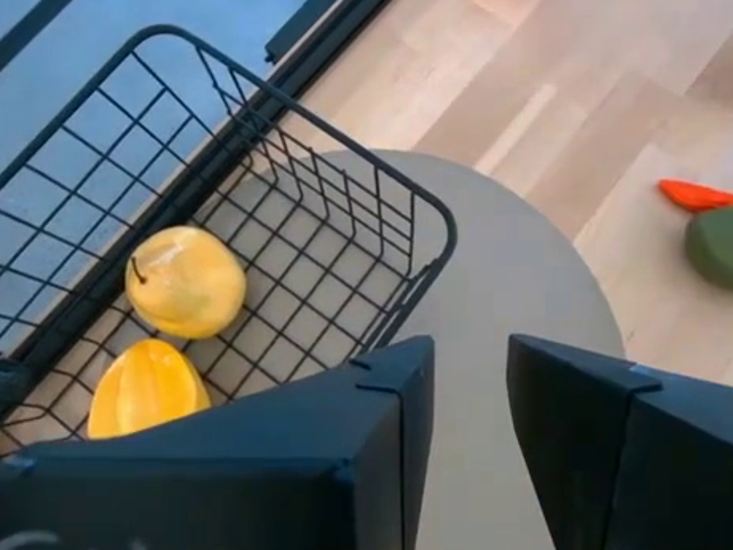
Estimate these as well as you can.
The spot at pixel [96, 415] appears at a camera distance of 35cm.
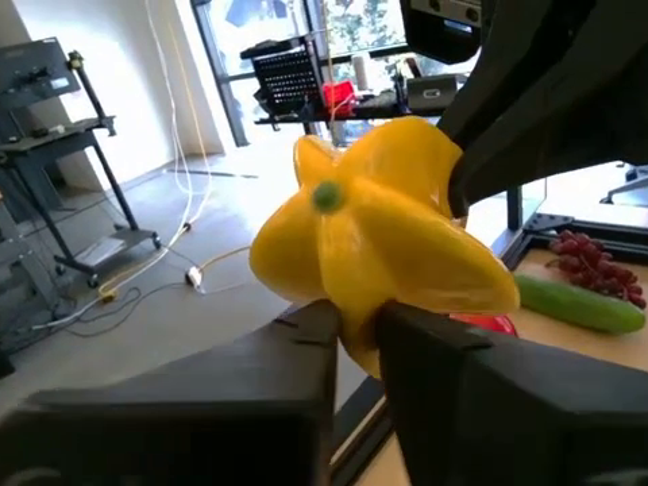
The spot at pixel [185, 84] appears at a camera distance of 482cm.
